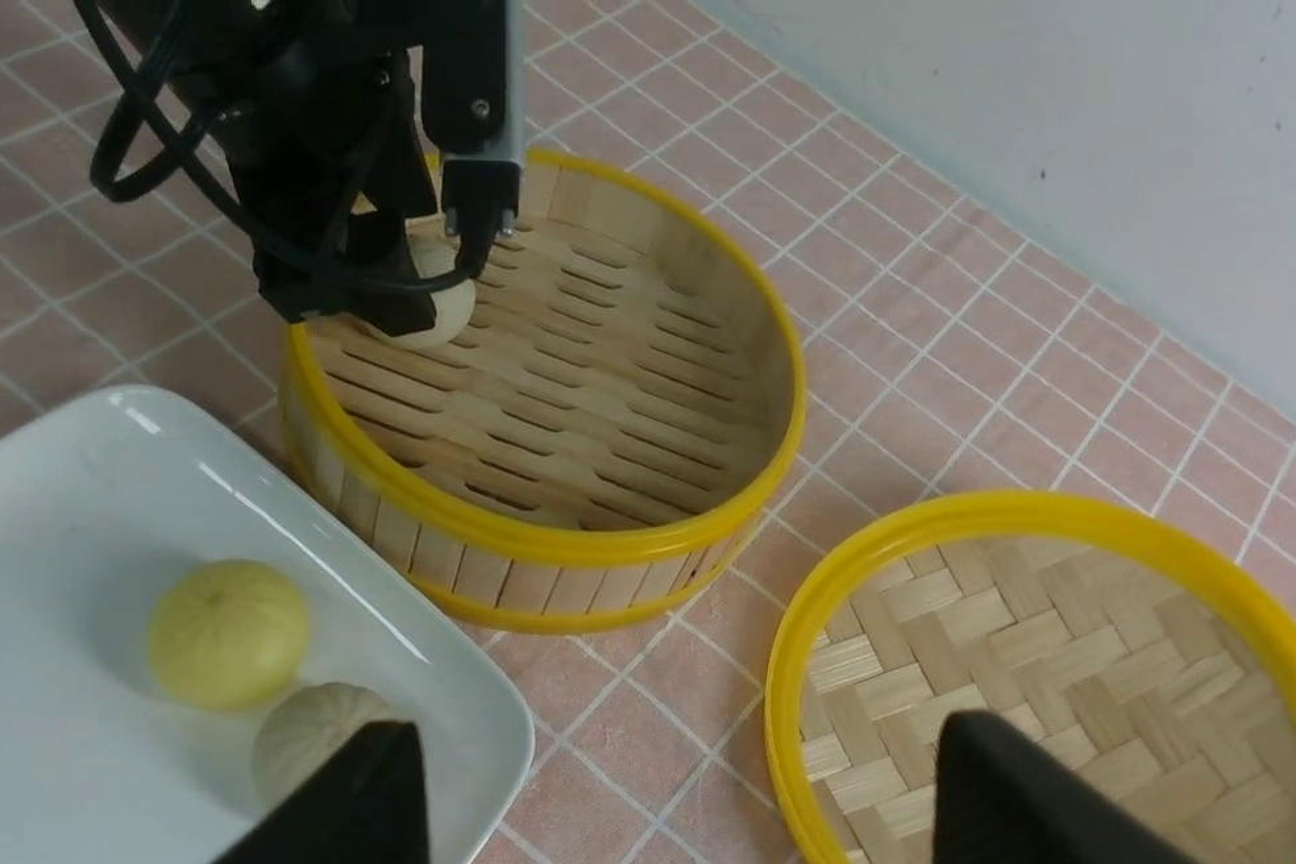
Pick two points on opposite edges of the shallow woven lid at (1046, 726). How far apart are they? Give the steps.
Real size ≈ 19.2 cm
Endpoints: (801, 746), (1287, 707)
Apparent size = √((1287 − 801)² + (746 − 707)²) = 488 px
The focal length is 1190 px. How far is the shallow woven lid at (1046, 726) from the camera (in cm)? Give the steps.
Distance = focal length × real size ÷ apparent size = 1190 × 19.2 ÷ 488 = 46.8 cm
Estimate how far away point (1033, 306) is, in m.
0.699
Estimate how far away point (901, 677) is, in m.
0.510
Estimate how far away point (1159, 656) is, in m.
0.504
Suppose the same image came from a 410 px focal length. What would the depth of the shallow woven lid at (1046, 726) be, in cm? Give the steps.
Distance = focal length × real size ÷ apparent size = 410 × 19.2 ÷ 488 = 16.1 cm
